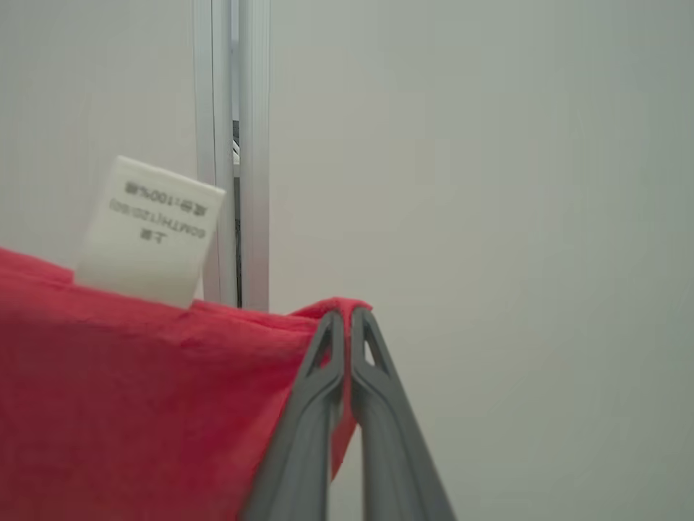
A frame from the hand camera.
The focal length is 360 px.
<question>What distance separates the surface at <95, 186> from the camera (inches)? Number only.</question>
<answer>14.9</answer>
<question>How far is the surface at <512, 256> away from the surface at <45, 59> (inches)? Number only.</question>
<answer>21.6</answer>
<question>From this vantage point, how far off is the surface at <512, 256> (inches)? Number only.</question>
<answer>16.4</answer>
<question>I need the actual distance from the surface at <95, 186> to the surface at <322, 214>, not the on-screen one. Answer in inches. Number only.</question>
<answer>9.7</answer>
